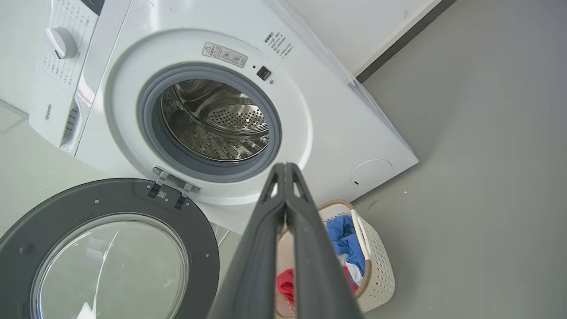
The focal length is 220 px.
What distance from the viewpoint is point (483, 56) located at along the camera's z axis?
2.015 ft

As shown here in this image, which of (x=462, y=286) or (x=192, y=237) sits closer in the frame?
(x=462, y=286)

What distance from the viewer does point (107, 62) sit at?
41.8 centimetres

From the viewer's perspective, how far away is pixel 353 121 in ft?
1.61

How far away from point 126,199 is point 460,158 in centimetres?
82.7

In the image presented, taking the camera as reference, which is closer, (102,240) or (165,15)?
(165,15)

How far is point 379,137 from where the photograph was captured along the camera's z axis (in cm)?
52.3

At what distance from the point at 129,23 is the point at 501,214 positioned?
780 millimetres

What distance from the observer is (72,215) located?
466 millimetres

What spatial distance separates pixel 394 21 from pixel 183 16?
85.9 cm

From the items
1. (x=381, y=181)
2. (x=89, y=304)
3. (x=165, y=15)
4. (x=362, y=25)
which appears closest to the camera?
(x=165, y=15)

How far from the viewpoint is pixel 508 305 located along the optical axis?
33.9cm

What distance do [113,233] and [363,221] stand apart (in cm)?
57.2

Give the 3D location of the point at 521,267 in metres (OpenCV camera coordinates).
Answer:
(0.415, 0.190, 0.352)

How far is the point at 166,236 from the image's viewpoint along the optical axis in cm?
55.9

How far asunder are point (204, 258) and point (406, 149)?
0.61 meters

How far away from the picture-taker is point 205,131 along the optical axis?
0.93 m

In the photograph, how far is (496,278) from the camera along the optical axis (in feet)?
1.22

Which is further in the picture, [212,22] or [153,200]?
[153,200]

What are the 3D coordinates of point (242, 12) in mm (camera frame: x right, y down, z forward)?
(-62, -239, 356)

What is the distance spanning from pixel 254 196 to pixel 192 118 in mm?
464

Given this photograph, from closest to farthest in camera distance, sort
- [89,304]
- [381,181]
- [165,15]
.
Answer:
[165,15] < [89,304] < [381,181]

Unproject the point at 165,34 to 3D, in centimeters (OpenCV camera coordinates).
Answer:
(-20.9, -22.3, 39.0)
